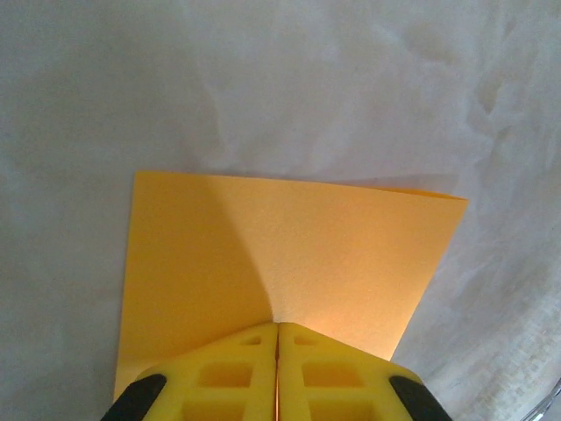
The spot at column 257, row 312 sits 3.3 in from the camera.
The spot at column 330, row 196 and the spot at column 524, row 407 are 20.9 in apart.
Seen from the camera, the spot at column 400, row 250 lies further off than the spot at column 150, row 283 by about 1.6 in.
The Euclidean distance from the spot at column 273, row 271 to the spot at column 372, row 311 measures 2.0 in.
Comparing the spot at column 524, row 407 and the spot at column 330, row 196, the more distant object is the spot at column 524, row 407.
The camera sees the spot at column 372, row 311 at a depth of 4.5 in.
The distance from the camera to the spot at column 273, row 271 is 3.2 in.
